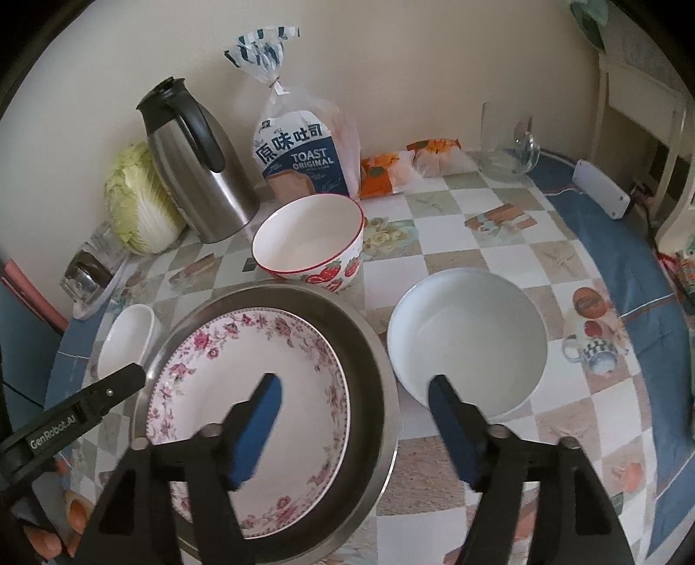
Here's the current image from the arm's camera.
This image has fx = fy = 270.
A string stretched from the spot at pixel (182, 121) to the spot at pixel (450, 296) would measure 391 mm.
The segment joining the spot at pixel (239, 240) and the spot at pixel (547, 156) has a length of 575 mm.
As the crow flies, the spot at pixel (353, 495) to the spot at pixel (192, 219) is 413 mm.
